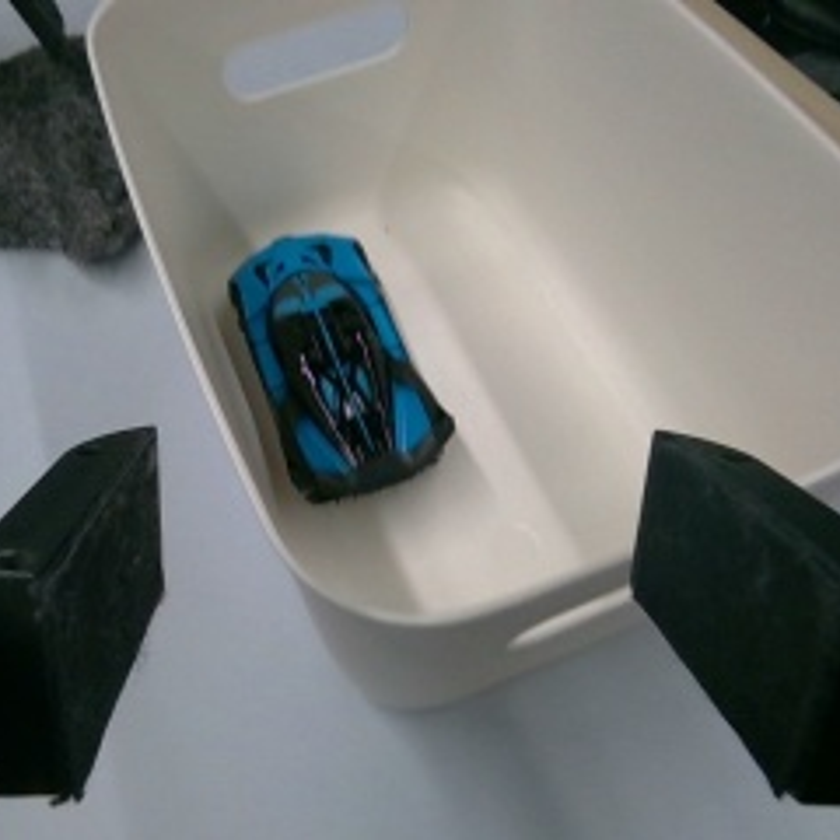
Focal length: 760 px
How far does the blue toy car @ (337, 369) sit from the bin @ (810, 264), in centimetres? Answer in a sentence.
Between the bin @ (810, 264) and the blue toy car @ (337, 369), the distance is 17 cm.
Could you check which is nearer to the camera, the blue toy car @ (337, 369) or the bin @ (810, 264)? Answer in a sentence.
From the camera's viewpoint, the closer of the blue toy car @ (337, 369) and the bin @ (810, 264) is the bin.
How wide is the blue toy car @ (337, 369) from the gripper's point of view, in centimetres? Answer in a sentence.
The width of the blue toy car @ (337, 369) is 6 cm.
